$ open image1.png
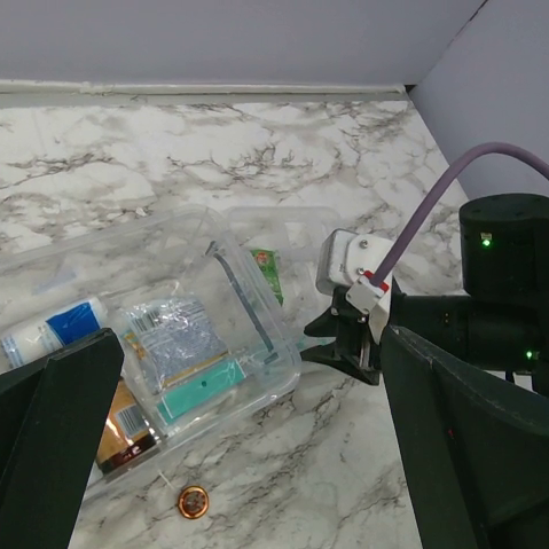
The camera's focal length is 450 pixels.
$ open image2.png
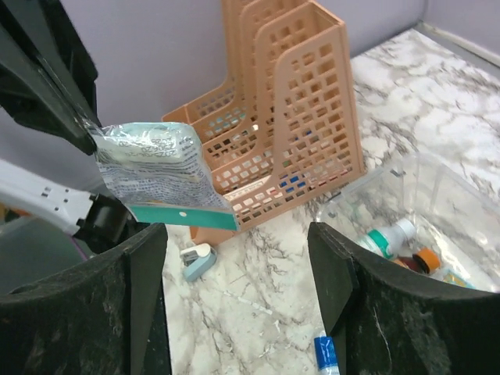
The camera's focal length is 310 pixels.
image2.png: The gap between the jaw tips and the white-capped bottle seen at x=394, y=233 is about 34cm.
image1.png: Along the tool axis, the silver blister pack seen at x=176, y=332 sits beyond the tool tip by 13cm.
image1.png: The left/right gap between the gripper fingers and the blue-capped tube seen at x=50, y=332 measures 17cm left.
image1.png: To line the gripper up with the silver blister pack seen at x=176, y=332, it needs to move 7cm left.
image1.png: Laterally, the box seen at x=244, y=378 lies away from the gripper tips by 2cm left.
